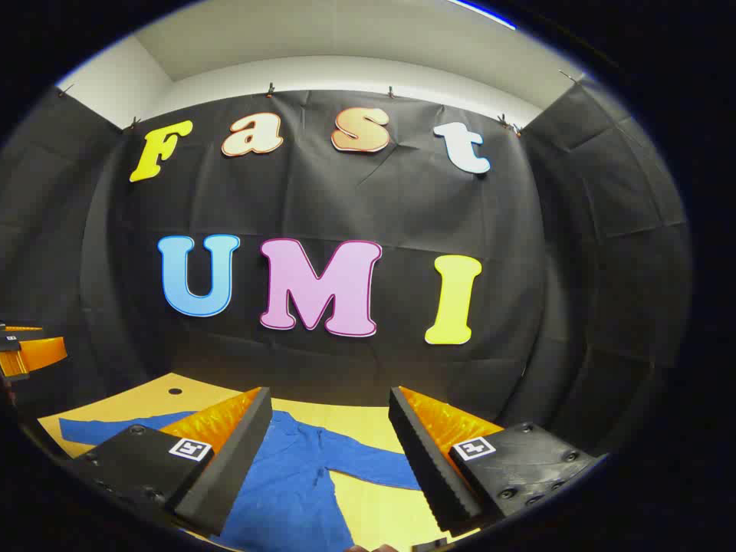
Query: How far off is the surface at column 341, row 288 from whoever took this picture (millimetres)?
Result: 699
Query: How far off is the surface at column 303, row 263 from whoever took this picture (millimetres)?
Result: 695
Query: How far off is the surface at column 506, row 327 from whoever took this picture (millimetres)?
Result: 760
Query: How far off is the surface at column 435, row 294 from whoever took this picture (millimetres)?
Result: 739
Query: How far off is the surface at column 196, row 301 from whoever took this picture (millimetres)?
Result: 682
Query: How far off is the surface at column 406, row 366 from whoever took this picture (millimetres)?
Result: 738
